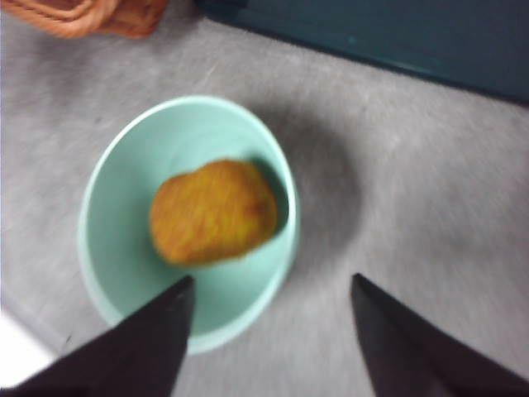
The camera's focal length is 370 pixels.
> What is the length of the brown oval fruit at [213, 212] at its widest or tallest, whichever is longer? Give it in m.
roughly 0.07 metres
